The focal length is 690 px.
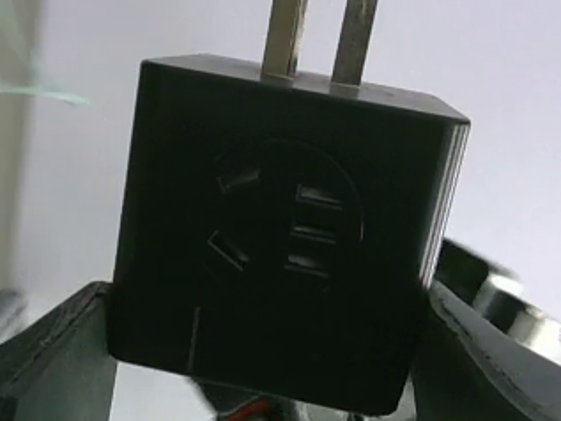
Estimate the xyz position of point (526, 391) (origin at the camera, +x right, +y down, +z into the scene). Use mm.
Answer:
(30, 22, 85)

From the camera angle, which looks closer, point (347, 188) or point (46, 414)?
point (46, 414)

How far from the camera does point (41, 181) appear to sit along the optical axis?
791 mm

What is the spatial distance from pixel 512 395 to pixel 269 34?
0.081 m

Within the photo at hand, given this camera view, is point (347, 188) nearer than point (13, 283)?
Yes

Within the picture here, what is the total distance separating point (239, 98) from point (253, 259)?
0.029m

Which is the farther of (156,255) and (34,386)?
(156,255)

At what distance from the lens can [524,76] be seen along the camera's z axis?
2.525 feet

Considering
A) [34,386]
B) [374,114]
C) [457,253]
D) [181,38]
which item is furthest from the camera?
[181,38]

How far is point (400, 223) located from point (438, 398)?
3.0 centimetres

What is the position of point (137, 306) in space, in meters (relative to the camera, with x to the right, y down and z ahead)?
(-0.027, 0.018, 0.129)

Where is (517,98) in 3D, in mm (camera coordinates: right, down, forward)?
(263, -125, 776)

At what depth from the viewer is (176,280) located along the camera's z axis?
0.127 m

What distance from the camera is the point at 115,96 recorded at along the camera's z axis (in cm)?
76.8

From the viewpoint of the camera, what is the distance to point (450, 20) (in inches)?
29.63

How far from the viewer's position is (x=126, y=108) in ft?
2.532

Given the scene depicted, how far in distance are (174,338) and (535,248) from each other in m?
0.764

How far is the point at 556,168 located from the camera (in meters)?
0.798

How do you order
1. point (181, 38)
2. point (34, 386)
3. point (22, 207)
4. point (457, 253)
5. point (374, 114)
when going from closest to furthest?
1. point (34, 386)
2. point (374, 114)
3. point (457, 253)
4. point (181, 38)
5. point (22, 207)

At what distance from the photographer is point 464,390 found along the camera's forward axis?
99 millimetres

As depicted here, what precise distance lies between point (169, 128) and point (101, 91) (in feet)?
2.236

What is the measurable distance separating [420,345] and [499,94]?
2.296 feet

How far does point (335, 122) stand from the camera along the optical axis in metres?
0.118
